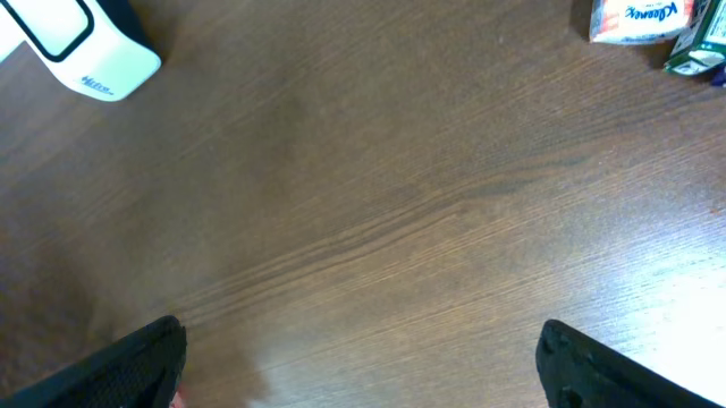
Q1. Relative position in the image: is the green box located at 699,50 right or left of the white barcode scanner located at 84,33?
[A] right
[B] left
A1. [A]

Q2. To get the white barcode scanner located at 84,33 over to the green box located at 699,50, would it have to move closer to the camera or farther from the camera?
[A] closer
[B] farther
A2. [A]

